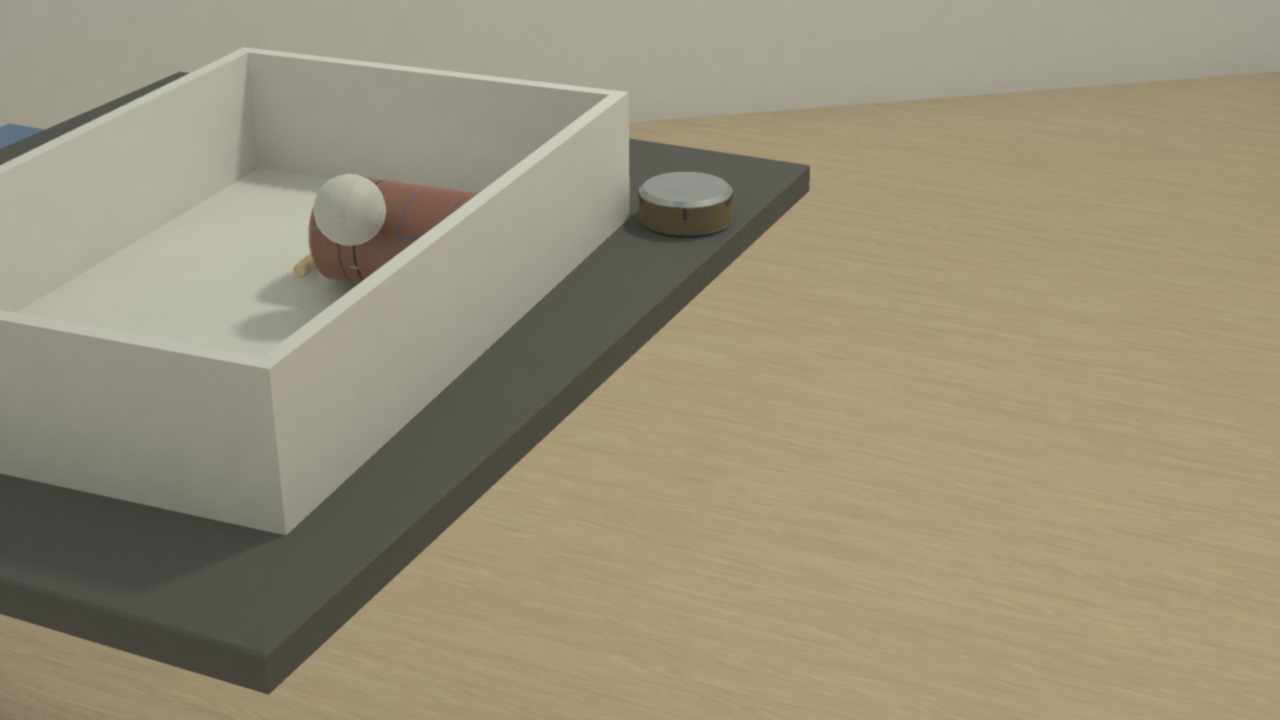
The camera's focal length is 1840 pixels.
extra depth of the spot at x=329, y=646 over the ball near x=349, y=209 - 1.11 metres
extra depth of the spot at x=816, y=171 over the can near x=685, y=204 - 2.62 metres
extra depth of the spot at x=917, y=63 over the spot at x=280, y=531 - 3.50 metres
Euclidean the can near x=685, y=204–the ball near x=349, y=209 - 0.33 metres
direct distance the spot at x=611, y=181–the spot at x=816, y=171 - 2.67 metres
camera range to the spot at x=611, y=181 - 1.64 metres
